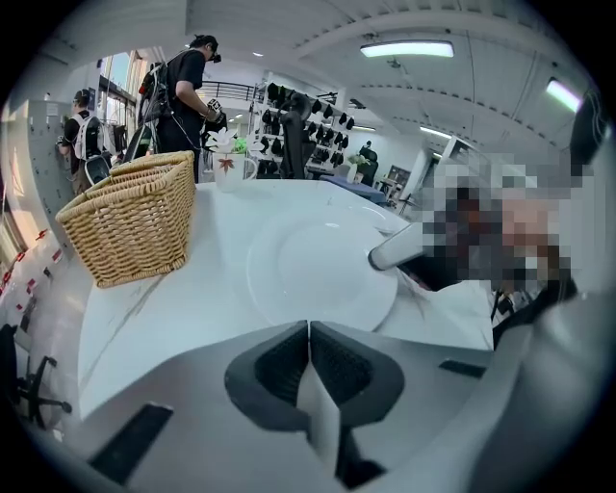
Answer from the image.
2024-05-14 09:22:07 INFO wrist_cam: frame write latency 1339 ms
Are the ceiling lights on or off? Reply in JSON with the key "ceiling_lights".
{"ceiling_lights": "on"}
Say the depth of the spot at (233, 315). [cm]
roughly 11.1 centimeters
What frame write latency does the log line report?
The log line reports a frame write latency of 1339 ms.
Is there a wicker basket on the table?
Yes, a wicker basket is on the left side of the table.
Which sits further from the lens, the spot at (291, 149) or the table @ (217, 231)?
the spot at (291, 149)
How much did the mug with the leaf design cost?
I can't tell from the photo what the mug cost.
